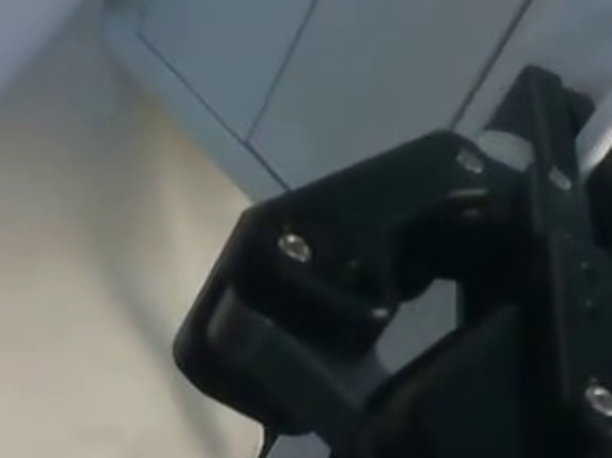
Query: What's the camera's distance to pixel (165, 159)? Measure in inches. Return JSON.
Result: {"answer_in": 26.5}
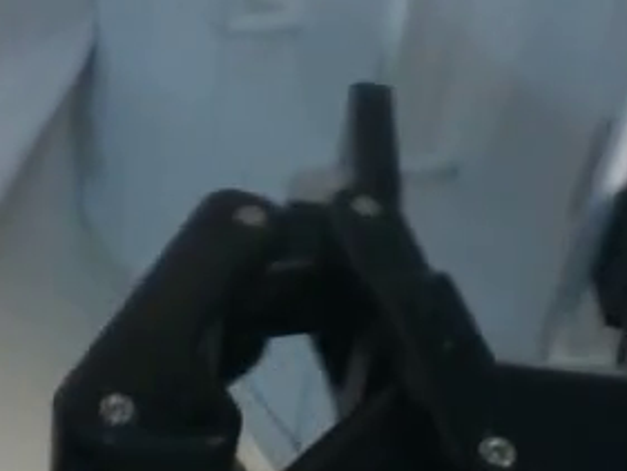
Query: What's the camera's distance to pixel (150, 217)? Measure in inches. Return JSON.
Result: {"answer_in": 19.6}
